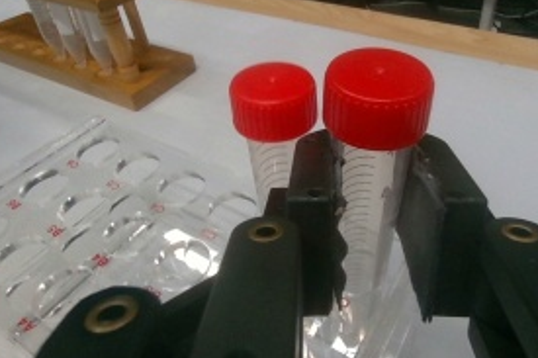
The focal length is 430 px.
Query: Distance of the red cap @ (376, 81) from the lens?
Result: 0.067m
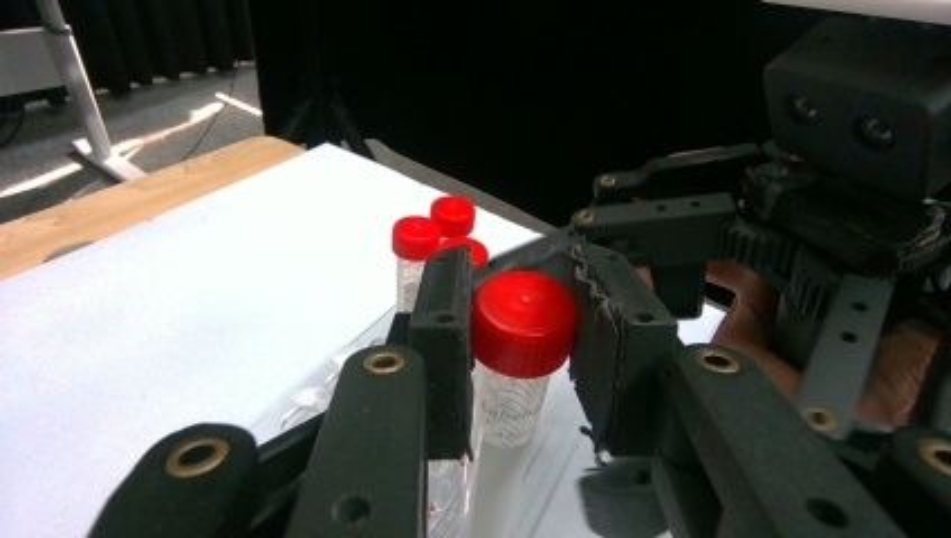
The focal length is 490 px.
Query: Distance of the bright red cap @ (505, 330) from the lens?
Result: 0.090m
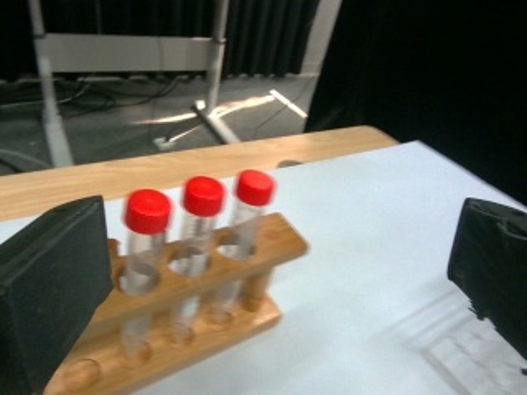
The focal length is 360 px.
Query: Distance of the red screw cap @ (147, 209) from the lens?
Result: 0.155m
